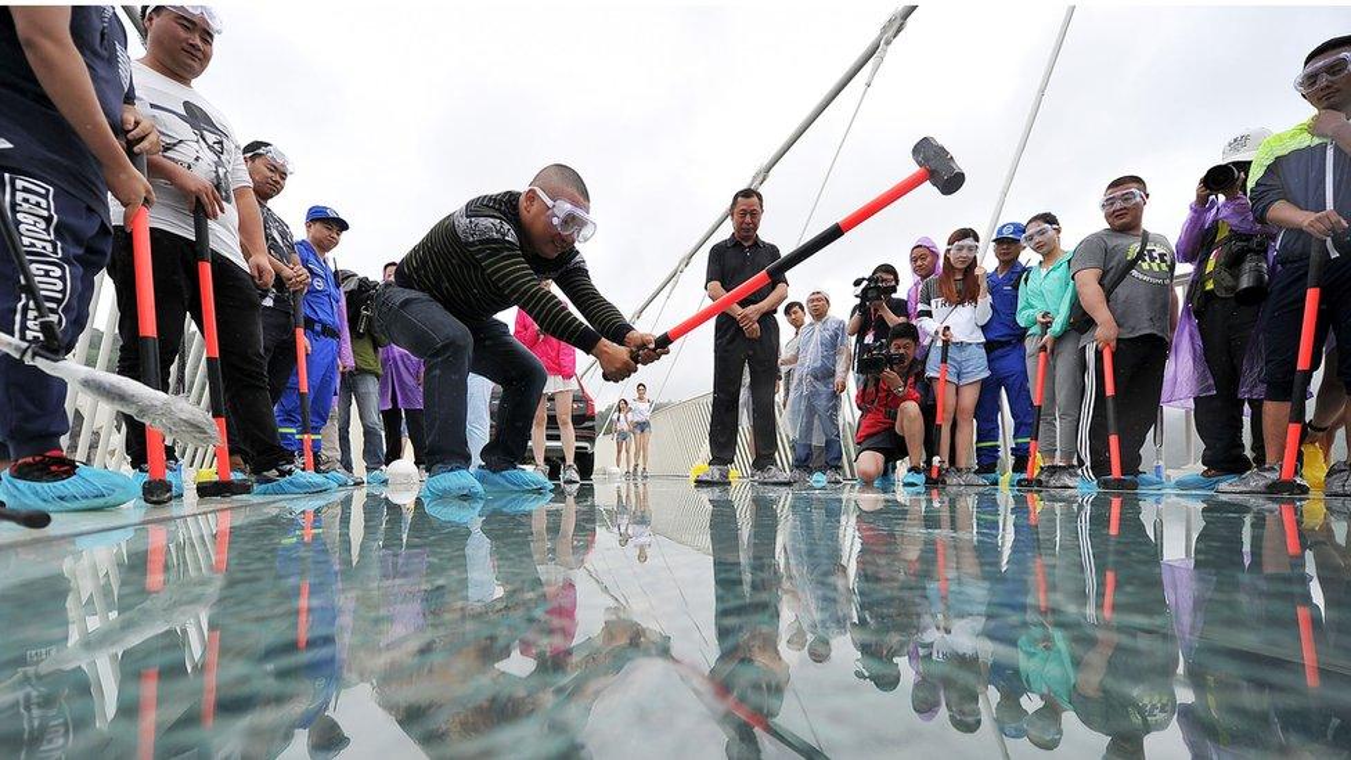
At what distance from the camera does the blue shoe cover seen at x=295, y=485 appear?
3.68 m.
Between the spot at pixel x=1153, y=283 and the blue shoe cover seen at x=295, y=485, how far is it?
4.45 m.
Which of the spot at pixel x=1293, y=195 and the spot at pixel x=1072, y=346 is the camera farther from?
The spot at pixel x=1072, y=346.
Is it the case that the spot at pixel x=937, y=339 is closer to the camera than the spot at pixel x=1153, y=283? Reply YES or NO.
NO.
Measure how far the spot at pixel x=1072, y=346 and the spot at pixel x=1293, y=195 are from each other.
1.41 m.
